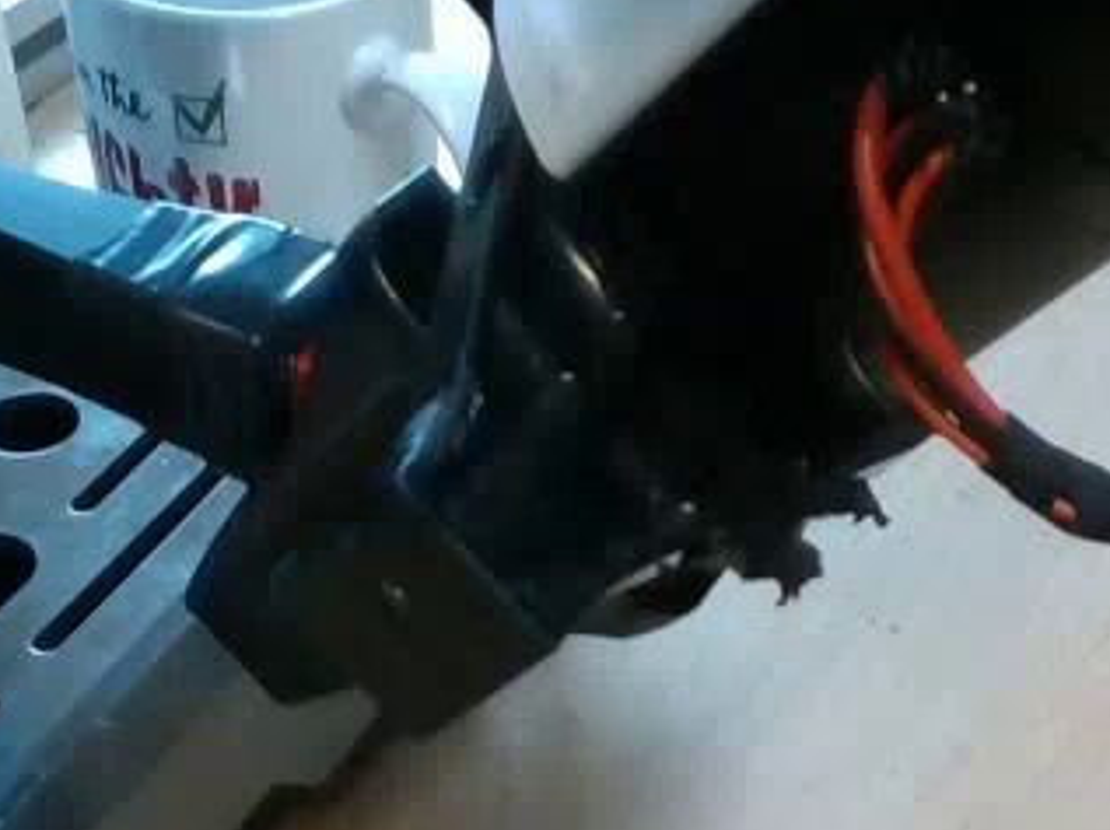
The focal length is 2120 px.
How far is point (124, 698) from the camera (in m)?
0.350
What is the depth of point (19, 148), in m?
0.538
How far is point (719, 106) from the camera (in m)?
0.216
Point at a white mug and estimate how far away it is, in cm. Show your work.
Position in the image: (222, 57)
Edge pixels: (78, 82), (429, 16)
Span in the image = √((429 - 78)² + (82 - 16)²) = 357 px
Actual span ≈ 7.8 cm
Depth = focal length · actual span / span in the image = 2120 · 7.8 / 357 = 46.3 cm
